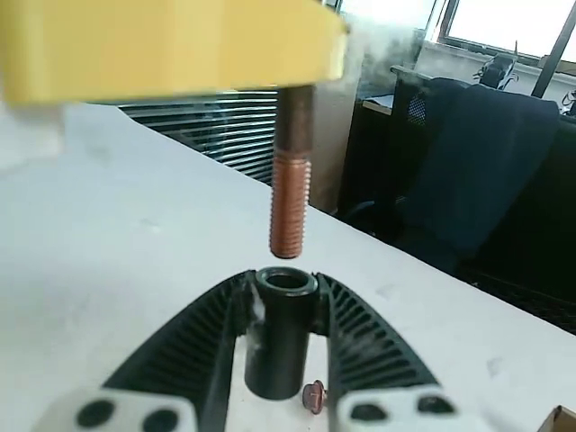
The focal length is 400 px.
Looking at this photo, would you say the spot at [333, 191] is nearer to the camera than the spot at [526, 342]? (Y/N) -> N
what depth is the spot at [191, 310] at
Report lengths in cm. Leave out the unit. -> 10.8
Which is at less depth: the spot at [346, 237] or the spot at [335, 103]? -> spot at [346, 237]
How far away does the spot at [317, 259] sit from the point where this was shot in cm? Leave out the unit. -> 42.2
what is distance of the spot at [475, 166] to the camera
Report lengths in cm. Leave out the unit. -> 47.0
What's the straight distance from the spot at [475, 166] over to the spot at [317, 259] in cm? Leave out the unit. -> 21.7
